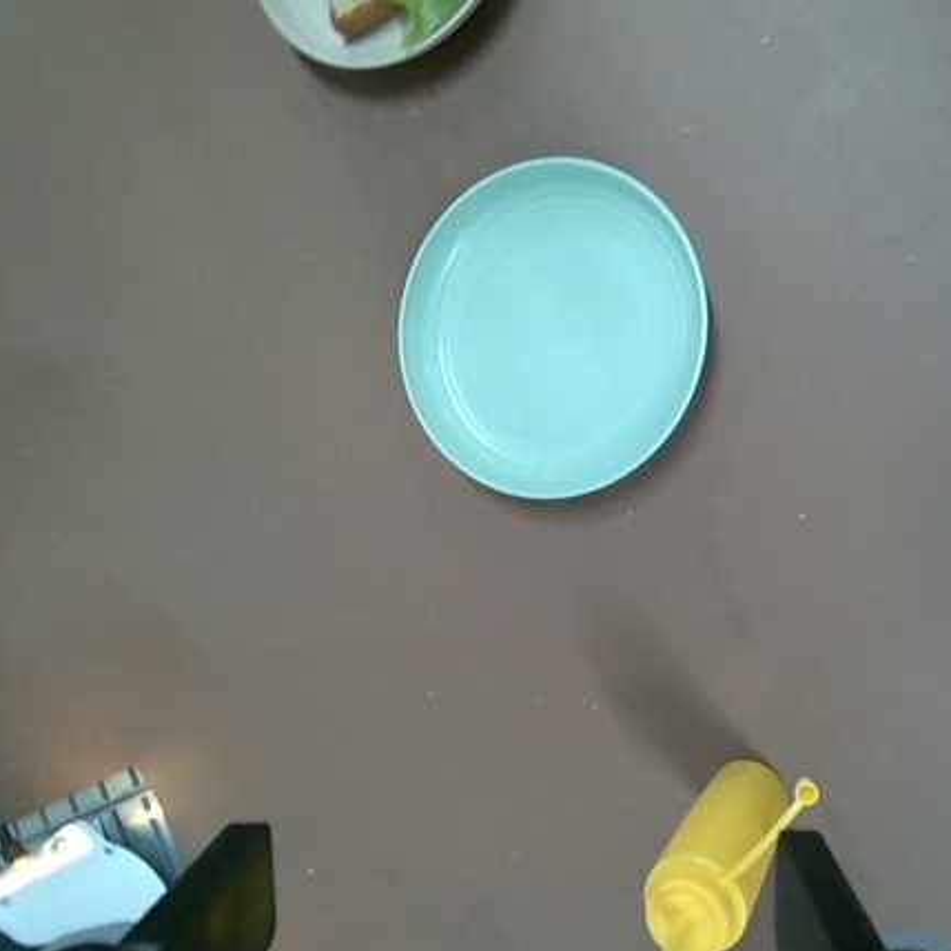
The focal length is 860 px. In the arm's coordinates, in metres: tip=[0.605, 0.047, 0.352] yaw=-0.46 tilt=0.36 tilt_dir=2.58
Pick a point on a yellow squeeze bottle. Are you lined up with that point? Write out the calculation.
Yellow squeeze bottle: at (714, 890)
Going straight down, the gripper lands at: (781, 591)
Gap right in the image ≈ -0.009 m
Gap up in the image ≈ -0.114 m
Image right, in the arm's axes = (cos(yaw), sin(yaw)) = (cos(-0.46), sin(-0.46)) = (0.896, -0.444)
Image up, in the arm's axes = (-sin(yaw), cos(yaw)) = (0.444, 0.896)
Move = gap right × image right + gap up × image up = -0.009 × (0.896, -0.444) + (-0.114) × (0.444, 0.896) = (-0.059, -0.098) m
Target = tip + move = (0.605, 0.047) + (-0.059, -0.098) = (0.546, -0.051) m
Length of the move = √((-0.059)² + (-0.098)²) = 0.114 m
Lined up (within 0.02 m)? 0.114 ≥ 0.02, so no
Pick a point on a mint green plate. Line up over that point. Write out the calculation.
Mint green plate: at (555, 326)
Going straight down, the gripper lands at: (781, 591)
Gap right in the image ≈ -0.138 m
Gap up in the image ≈ 0.159 m
Image right, in the arm's axes = (cos(yaw), sin(yaw)) = (cos(-0.46), sin(-0.46)) = (0.896, -0.444)
Image up, in the arm's axes = (-sin(yaw), cos(yaw)) = (0.444, 0.896)
Move = gap right × image right + gap up × image up = -0.138 × (0.896, -0.444) + 0.159 × (0.444, 0.896) = (-0.053, 0.204) m
Target = tip + move = (0.605, 0.047) + (-0.053, 0.204) = (0.552, 0.251) m
Length of the move = √((-0.053)² + 0.204²) = 0.211 m
Lined up to begin with (within 0.02 m)? 0.211 ≥ 0.02, so no
